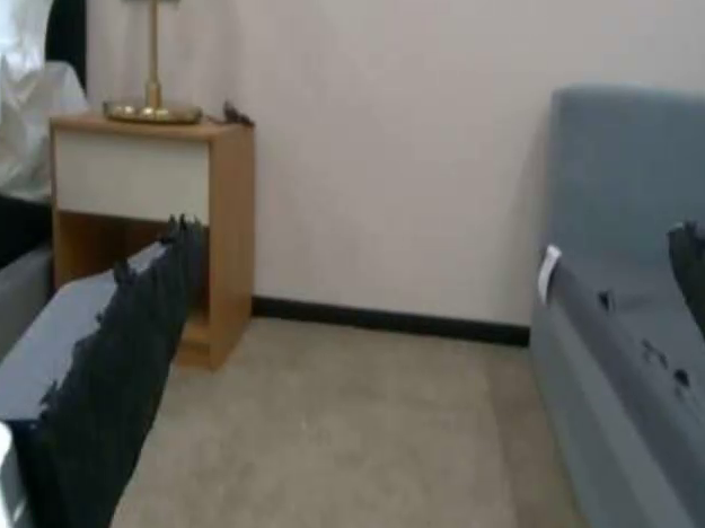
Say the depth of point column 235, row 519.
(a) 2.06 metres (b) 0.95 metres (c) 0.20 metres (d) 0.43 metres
b
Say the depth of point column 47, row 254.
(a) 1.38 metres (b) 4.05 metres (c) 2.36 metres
a
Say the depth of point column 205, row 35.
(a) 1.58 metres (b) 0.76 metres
a
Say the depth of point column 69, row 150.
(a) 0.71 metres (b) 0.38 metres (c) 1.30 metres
c
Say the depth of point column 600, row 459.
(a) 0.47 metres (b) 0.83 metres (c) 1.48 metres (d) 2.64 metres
b
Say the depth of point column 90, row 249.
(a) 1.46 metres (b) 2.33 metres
a
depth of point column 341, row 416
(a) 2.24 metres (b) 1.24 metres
b
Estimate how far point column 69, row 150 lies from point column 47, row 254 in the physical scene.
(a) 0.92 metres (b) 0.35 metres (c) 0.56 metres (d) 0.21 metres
d
